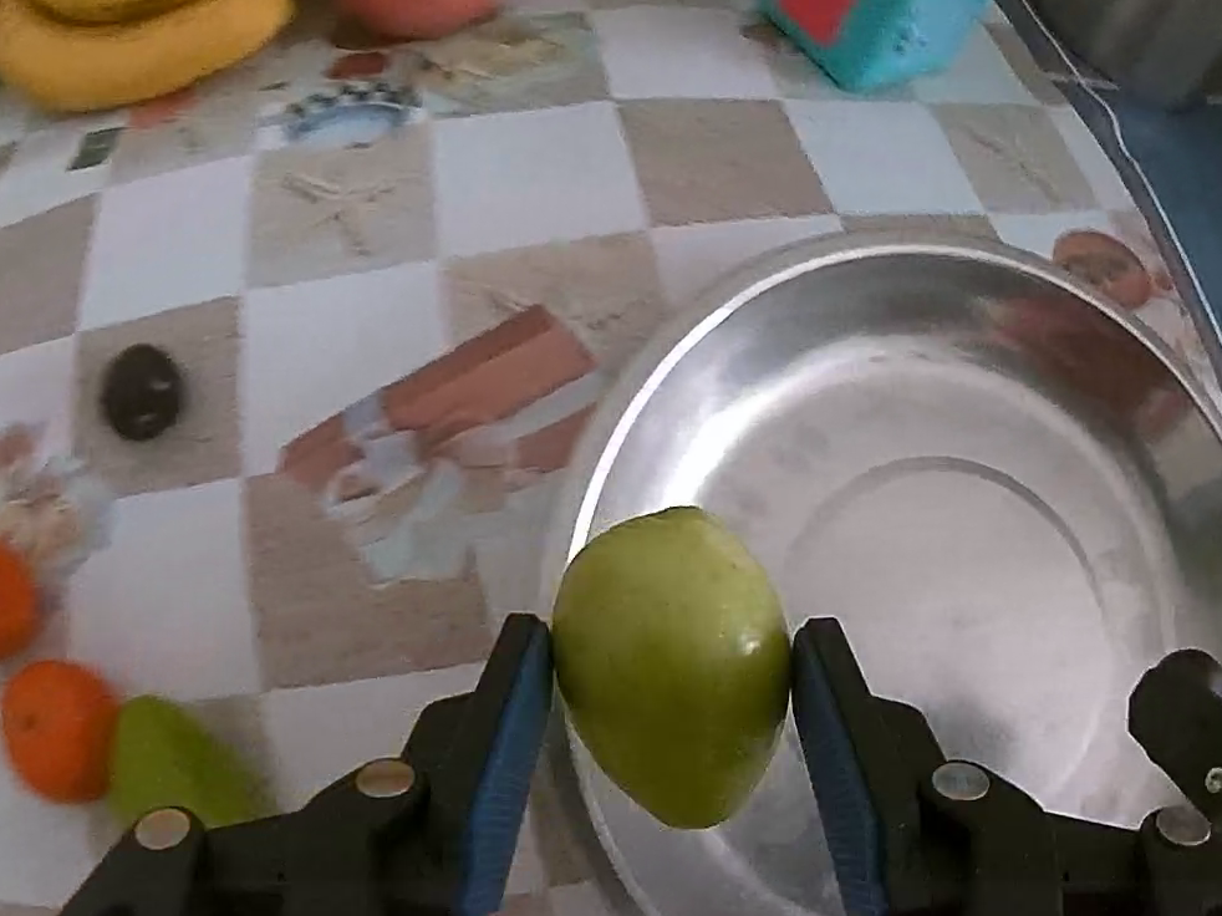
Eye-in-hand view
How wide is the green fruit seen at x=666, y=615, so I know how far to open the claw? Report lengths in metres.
0.037 metres
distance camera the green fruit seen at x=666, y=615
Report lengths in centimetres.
11.1 centimetres
